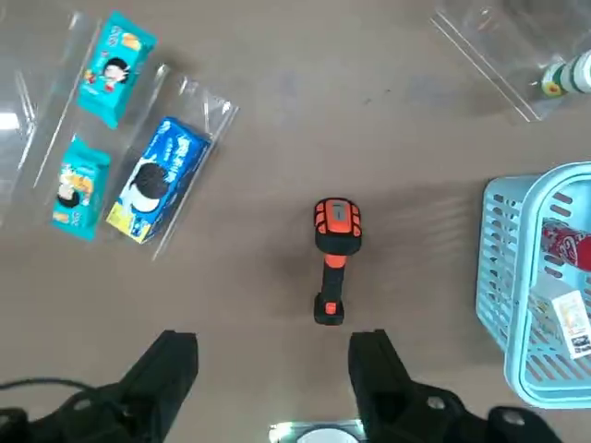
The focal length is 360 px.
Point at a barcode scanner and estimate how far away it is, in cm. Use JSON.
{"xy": [332, 259], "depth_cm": 53.3}
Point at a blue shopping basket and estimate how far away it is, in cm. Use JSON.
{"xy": [499, 268], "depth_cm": 52.3}
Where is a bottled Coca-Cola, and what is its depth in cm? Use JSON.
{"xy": [565, 245], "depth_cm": 50.5}
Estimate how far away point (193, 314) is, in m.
0.641
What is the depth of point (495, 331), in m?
0.550
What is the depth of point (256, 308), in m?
0.636
